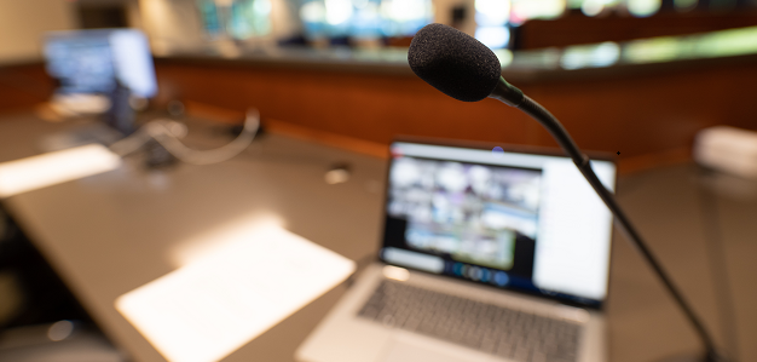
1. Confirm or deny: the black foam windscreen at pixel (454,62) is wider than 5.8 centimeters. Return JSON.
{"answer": false}
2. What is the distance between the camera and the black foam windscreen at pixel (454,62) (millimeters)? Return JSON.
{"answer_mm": 218}
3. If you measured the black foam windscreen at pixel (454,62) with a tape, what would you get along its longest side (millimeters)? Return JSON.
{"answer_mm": 43}
